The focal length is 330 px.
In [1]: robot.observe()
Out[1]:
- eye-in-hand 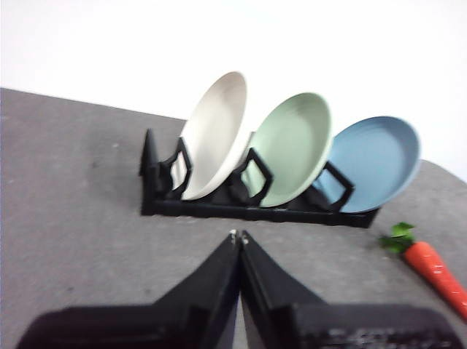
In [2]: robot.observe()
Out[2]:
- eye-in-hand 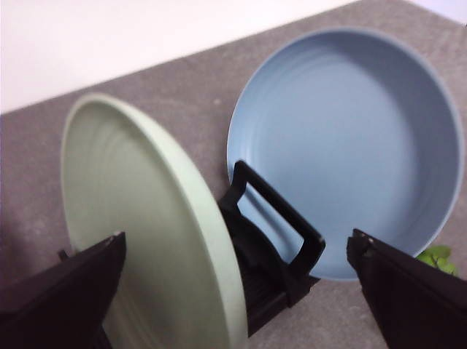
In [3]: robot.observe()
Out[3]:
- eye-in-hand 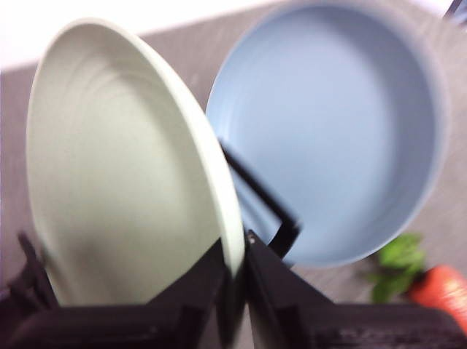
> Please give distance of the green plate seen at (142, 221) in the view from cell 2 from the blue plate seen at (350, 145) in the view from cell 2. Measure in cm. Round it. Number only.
17
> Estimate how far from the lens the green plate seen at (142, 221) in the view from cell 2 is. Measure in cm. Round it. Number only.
19
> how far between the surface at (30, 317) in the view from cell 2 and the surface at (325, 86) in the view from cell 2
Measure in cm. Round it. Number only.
27
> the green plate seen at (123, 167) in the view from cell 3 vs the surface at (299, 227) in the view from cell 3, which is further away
surface at (299, 227) in the view from cell 3
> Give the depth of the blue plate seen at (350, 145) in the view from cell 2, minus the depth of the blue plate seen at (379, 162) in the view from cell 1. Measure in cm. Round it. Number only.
-31
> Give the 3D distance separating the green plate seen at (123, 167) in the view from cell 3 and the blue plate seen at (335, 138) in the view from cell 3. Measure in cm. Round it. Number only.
16
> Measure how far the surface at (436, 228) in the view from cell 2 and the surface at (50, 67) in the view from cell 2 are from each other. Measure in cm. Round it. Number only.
48
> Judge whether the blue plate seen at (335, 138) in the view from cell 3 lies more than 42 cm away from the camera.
no
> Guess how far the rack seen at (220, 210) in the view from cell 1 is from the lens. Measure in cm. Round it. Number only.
49
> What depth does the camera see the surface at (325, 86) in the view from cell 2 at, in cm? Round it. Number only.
28
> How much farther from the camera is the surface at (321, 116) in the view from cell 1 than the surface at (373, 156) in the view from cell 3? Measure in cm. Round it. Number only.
26
